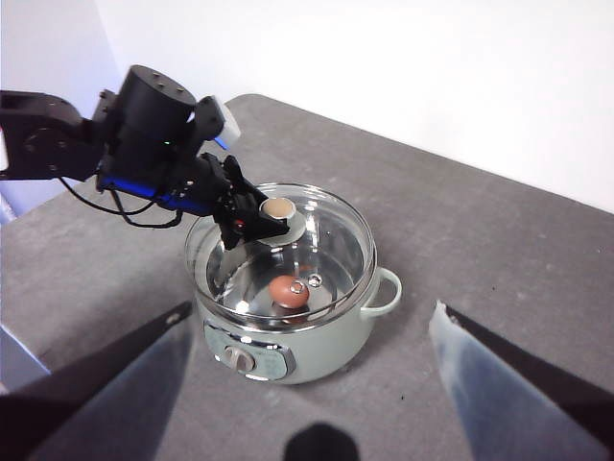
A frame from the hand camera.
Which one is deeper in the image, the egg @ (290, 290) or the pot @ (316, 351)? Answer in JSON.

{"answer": "egg"}

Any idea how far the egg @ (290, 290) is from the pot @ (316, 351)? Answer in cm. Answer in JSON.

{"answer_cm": 10.3}

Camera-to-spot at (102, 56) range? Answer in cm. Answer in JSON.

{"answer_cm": 139.4}

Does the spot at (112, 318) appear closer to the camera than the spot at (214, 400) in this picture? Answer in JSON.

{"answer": false}

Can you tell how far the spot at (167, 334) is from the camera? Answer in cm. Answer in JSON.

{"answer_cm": 10.4}

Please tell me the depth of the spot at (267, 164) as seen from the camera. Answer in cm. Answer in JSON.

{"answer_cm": 91.4}

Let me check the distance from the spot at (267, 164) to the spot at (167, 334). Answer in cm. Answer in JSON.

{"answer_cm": 82.8}

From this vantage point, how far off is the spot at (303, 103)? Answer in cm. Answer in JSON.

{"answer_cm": 107.4}

